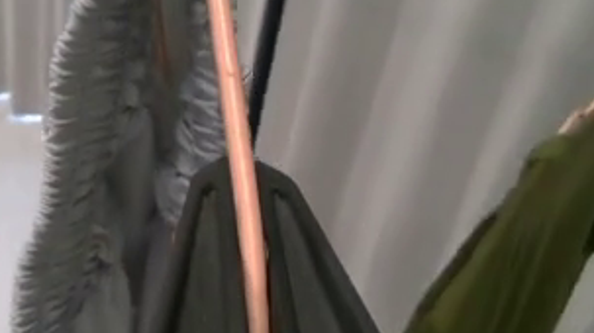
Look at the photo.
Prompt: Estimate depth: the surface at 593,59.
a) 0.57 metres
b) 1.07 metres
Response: b

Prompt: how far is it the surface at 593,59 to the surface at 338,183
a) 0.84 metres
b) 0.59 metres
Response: b

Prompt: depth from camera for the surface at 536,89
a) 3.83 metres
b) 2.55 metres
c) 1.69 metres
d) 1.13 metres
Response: d

